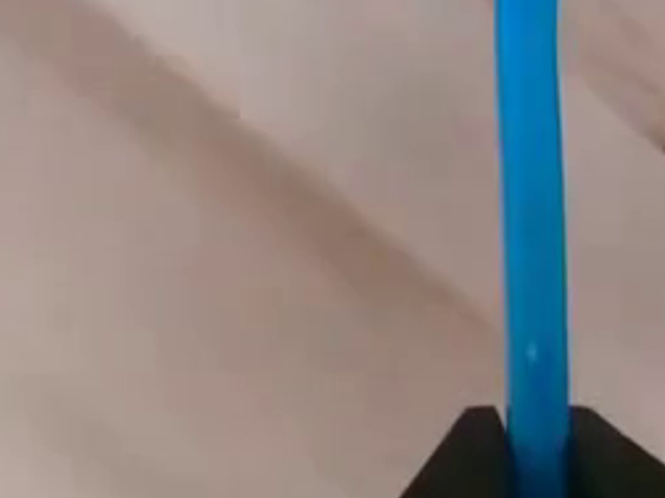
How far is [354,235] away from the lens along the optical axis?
164 mm

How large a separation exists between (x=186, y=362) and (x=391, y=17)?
7.6cm

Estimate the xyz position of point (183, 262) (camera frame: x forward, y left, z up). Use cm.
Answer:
(16.8, 2.8, -0.3)

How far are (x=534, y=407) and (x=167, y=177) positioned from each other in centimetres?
9.7

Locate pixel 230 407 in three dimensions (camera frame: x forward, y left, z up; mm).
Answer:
(170, 19, -31)

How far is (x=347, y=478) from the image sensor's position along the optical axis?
169 millimetres

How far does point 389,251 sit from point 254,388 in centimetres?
3.8

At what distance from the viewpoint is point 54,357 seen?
172 millimetres

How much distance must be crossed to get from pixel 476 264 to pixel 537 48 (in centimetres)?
7.3

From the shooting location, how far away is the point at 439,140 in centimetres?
16.1

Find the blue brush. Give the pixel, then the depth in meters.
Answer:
(526, 138), 0.095 meters

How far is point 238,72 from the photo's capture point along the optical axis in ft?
0.537

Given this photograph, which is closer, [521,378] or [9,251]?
[521,378]

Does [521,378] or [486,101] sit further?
[486,101]

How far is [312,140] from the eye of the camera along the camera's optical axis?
163 mm

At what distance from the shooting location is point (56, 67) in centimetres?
16.7

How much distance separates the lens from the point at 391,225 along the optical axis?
6.42 inches
